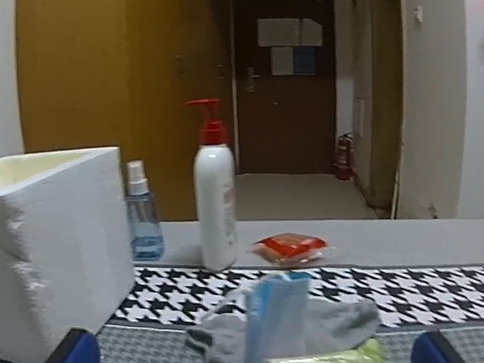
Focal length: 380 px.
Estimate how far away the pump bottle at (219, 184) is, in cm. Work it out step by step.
Real span ~ 4.8 cm
Edges: (194, 185), (235, 184)
Span in the image = sqrt((235 - 194)**2 + (185 - 184)**2) = 41 px
Distance from the camera = focal length * real span / span in the image = 380 * 4.8 / 41 = 44.5 cm
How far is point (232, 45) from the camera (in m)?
3.647
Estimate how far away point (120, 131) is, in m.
1.458
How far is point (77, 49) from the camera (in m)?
1.347
